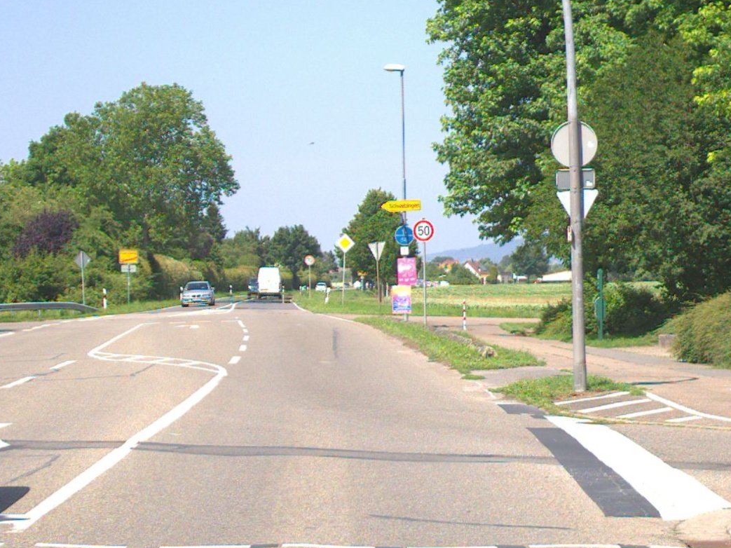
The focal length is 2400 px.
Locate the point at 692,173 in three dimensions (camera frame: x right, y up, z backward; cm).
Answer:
(779, 238, -5709)

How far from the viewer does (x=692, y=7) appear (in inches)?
2390

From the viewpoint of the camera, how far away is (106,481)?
685 inches

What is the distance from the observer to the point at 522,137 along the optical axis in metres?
67.6

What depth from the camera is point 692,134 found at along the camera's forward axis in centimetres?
5748

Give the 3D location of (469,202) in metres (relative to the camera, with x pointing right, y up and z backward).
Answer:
(3.02, 2.05, -69.81)

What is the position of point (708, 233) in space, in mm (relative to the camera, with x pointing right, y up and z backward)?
(8239, 956, -57482)

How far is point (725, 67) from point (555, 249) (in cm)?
818

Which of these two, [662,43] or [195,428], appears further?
[662,43]

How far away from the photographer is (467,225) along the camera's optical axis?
64194 mm

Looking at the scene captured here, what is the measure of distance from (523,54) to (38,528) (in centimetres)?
5453

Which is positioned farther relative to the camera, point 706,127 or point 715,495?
point 706,127

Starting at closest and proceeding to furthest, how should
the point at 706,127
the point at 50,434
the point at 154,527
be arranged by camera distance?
the point at 154,527, the point at 50,434, the point at 706,127

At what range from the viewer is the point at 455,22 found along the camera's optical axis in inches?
2710

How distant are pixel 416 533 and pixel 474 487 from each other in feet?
9.89

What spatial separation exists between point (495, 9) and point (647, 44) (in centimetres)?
736

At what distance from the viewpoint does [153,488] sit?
16808 millimetres

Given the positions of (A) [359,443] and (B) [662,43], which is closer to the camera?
(A) [359,443]

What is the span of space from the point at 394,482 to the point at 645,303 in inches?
1853

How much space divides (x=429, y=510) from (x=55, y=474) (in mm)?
3731

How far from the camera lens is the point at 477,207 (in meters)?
70.1

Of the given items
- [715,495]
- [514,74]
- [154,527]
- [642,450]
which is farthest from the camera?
[514,74]

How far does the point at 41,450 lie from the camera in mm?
20753
